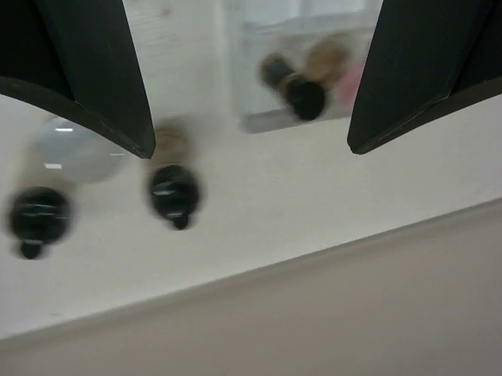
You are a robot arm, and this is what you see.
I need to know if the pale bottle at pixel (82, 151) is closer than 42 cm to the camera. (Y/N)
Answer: Y
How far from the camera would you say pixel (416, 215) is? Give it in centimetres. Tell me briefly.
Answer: 66.6 cm.
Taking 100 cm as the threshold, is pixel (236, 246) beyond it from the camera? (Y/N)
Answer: N
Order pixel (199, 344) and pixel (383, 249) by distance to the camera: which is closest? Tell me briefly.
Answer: Closer: pixel (199, 344)
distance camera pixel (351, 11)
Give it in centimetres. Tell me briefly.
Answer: That's 39.1 cm.
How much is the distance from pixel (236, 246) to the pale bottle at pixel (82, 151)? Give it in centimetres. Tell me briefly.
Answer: My estimate is 35.8 cm.
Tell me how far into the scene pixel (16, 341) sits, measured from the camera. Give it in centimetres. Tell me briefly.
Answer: Roughly 54.7 cm from the viewpoint.
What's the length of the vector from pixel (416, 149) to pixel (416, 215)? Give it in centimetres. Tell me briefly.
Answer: About 16.5 cm.
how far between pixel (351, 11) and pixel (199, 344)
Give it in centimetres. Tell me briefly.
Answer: Around 51.6 cm, point to point.
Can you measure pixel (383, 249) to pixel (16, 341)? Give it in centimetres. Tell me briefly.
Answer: Straight line: 68.1 cm.
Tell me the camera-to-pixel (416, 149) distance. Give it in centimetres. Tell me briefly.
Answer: Maybe 56.1 cm.
